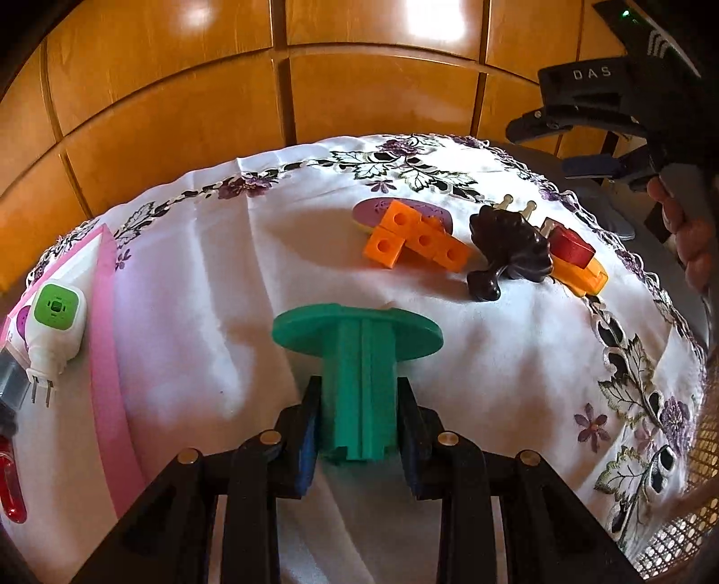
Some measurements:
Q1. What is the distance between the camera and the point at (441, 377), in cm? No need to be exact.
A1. 13 cm or so.

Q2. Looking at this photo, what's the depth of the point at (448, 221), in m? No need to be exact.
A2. I'd say 0.18 m.

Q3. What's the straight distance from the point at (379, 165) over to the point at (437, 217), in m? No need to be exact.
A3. 0.16 m or so.

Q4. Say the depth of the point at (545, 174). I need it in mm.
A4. Around 333 mm.

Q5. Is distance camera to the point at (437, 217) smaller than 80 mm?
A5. No.

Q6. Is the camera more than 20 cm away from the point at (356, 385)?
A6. No.

